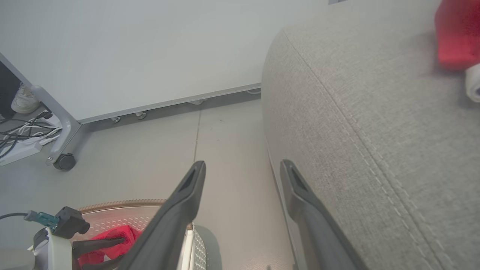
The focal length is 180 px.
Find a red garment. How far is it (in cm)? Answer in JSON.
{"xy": [113, 236], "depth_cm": 33.8}
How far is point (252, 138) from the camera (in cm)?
60.7
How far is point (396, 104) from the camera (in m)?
0.12
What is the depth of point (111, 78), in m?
0.59
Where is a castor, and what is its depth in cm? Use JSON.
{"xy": [64, 162], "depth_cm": 62.5}
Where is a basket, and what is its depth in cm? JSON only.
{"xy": [123, 204], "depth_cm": 33.9}
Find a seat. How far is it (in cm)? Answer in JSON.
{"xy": [356, 131], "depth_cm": 13.0}
